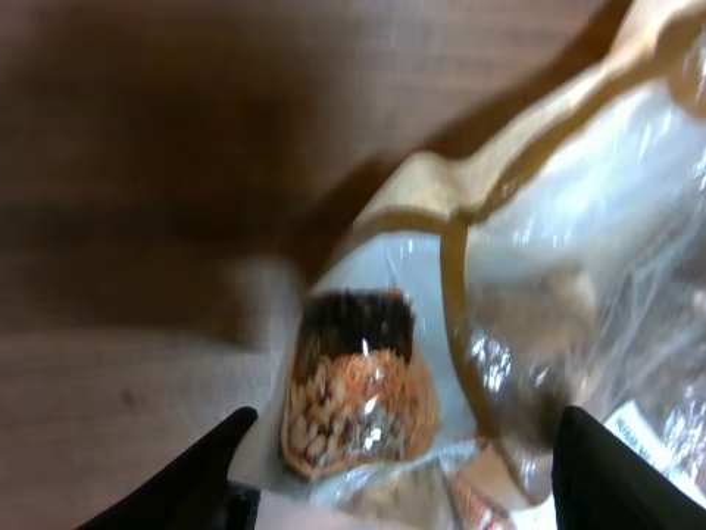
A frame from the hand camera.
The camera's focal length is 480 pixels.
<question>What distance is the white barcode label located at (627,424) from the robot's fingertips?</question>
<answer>8.2 centimeters</answer>
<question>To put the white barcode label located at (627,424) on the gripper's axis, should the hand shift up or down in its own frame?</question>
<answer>down</answer>
